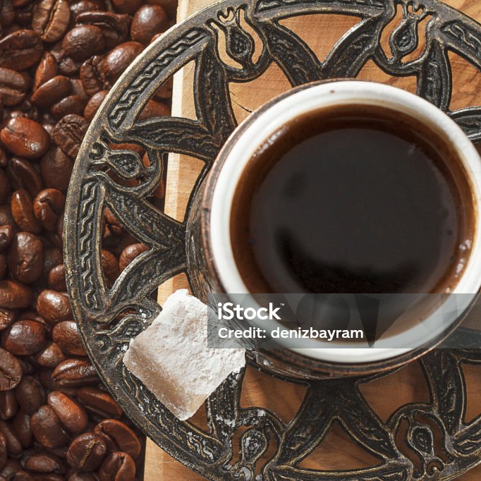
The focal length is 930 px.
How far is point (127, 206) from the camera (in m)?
0.23
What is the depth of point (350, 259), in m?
0.20
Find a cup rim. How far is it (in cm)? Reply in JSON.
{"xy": [324, 99], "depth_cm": 20.1}
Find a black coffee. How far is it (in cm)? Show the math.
Position in the image: (352, 208)
Opposite edges: (233, 214), (471, 202)
Span in pixels = √((471 - 233)² + (214 - 202)²) = 238 px
Actual span ≈ 5.2 cm
Distance from the camera = focal length × actual span / span in pixels = 930 × 5.2 / 238 = 20.3 cm
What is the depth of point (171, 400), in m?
0.23
